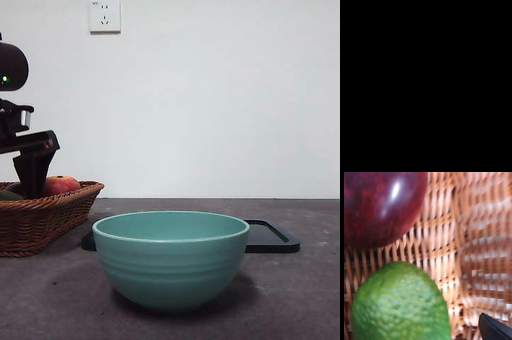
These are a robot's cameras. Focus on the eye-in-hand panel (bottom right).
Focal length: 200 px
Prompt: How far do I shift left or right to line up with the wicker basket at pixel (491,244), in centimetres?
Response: right: 5.3 centimetres

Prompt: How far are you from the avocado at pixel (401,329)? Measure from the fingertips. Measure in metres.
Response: ~0.026 metres

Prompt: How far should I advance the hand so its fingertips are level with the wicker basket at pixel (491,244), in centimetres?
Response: ~1.9 centimetres

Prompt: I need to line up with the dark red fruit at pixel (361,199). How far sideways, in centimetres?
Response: left: 1.9 centimetres

